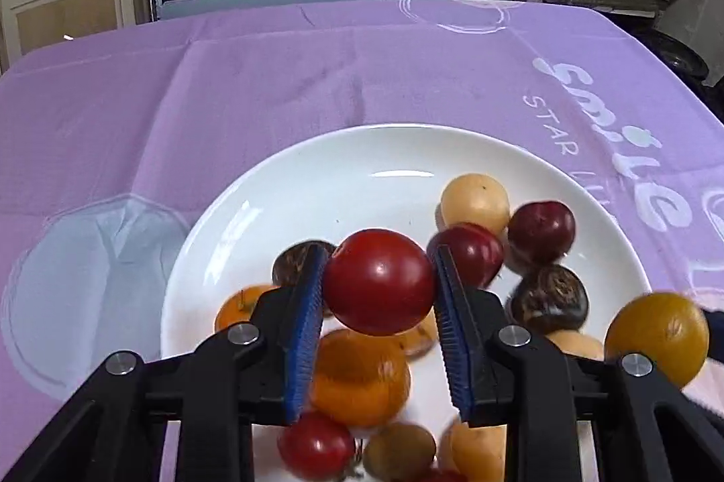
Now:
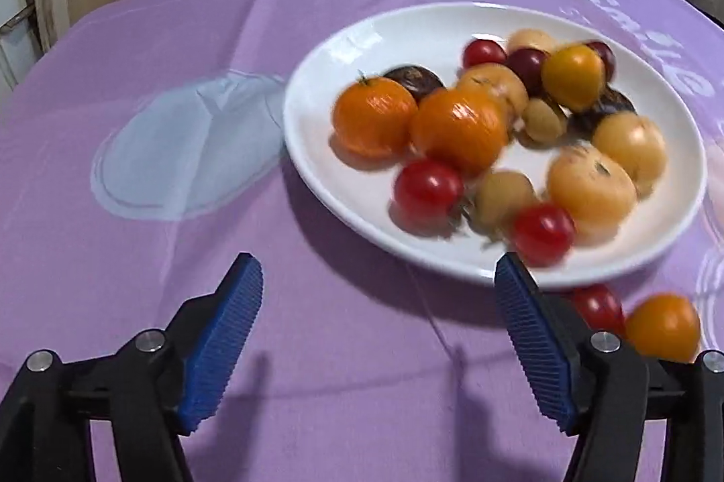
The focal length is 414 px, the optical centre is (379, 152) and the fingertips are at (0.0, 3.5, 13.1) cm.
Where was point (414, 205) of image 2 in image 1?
[297, 464]
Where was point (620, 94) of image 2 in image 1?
[571, 275]
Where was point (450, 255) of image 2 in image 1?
out of view
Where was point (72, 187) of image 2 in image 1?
out of view
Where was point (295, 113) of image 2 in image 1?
[173, 309]
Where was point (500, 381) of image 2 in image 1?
out of view
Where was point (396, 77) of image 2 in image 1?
[292, 265]
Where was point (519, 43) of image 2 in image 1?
[456, 205]
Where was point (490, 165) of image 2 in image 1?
[388, 418]
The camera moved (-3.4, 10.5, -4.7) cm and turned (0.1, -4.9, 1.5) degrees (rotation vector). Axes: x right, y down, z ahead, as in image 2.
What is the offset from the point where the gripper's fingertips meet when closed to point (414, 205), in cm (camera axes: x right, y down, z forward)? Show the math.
In image 1: (297, 464)
Lens distortion: too large to triangulate
Estimated depth ≈ 18.1 cm
Right of the camera = (x − centre x) × depth ÷ focal length = (414 − 379) × 18.1 ÷ 414 = 1.5 cm
Down from the camera = (y − centre y) × depth ÷ focal length = (205 − 152) × 18.1 ÷ 414 = 2.3 cm
Offset = (right, down, depth) − fingertips = (1.5, 2.3, 18.1) − (0.0, 3.5, 13.1) = (1.5, -1.2, 5.0) cm
Between the fingers? no
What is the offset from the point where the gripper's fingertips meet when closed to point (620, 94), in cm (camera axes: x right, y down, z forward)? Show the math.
In image 1: (571, 275)
Lens distortion: too large to triangulate
Estimated depth ≈ 23.6 cm
Right of the camera ≈ 15.7 cm
Down from the camera ≈ -3.7 cm
Offset = (right, down, depth) − fingertips = (15.7, -3.7, 23.6) − (0.0, 3.5, 13.1) = (15.7, -7.2, 10.5) cm
Between the fingers? no
